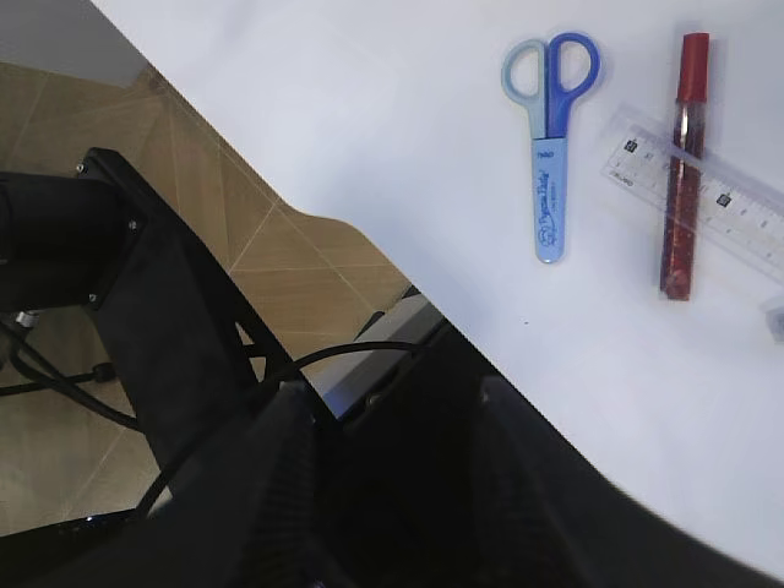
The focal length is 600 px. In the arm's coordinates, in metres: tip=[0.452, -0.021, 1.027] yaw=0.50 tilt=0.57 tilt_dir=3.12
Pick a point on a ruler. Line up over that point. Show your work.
Ruler: pixel (741, 213)
Spot straight below the gripper: (593, 260)
Error right in the image ≈ 0.067 m
Error up in the image ≈ 0.027 m
Image right, in the arm's axes = (cos(yaw), sin(yaw)) = (cos(0.50), sin(0.50)) = (0.878, 0.479)
Image up, in the arm's axes = (-sin(yaw), cos(yaw)) = (-0.479, 0.878)
Move = error right · image right + error up · image up = 0.067 · (0.878, 0.479) + 0.027 · (-0.479, 0.878) = (0.046, 0.056) m
New position = tip + move = (0.452, -0.021) + (0.046, 0.056) = (0.498, 0.035) m
Length of the move = √(0.046² + 0.056²) = 0.072 m
Lined up before moving (within 0.02 m)? 0.072 ≥ 0.02, so no
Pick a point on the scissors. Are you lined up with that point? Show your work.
Scissors: pixel (548, 107)
Spot straight below the gripper: (593, 260)
Error right in the image ≈ -0.027 m
Error up in the image ≈ 0.082 m
Image right, in the arm's axes = (cos(yaw), sin(yaw)) = (cos(0.50), sin(0.50)) = (0.878, 0.479)
Image up, in the arm's axes = (-sin(yaw), cos(yaw)) = (-0.479, 0.878)
Move = error right · image right + error up · image up = -0.027 · (0.878, 0.479) + 0.082 · (-0.479, 0.878) = (-0.063, 0.059) m
New position = tip + move = (0.452, -0.021) + (-0.063, 0.059) = (0.389, 0.038) m
Length of the move = √((-0.063)² + 0.059²) = 0.086 m
Lined up (within 0.02 m)? 0.086 ≥ 0.02, so no
